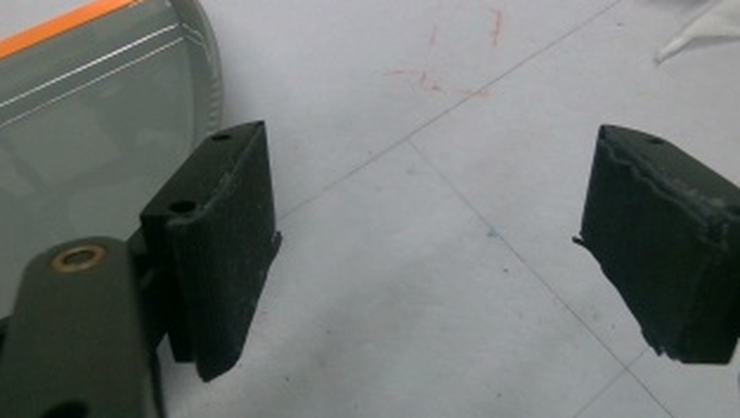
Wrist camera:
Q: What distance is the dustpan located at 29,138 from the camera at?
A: about 0.176 m
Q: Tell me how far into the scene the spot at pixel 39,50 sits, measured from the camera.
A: about 0.191 m
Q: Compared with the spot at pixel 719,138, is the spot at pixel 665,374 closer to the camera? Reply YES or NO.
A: YES
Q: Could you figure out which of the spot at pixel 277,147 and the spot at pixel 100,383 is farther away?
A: the spot at pixel 277,147
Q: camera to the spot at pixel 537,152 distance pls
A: about 0.162 m
